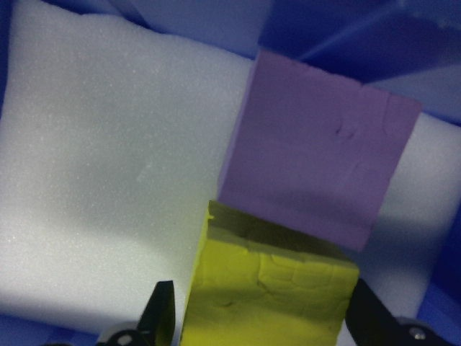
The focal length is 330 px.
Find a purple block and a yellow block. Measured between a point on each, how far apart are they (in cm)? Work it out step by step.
Purple block: at (320, 151), depth: about 11.9 cm
Yellow block: at (270, 303), depth: about 13.1 cm
Gap across the image: about 6.1 cm
Depth gap = 13.1 - 11.9 = 1.2 cm
Distance = sqrt(gap across the image^2 + depth gap^2) = sqrt(6.1^2 + 1.2^2) = 6.2 cm
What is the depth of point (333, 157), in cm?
12.0
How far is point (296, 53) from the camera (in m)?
0.128
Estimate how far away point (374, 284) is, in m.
0.194
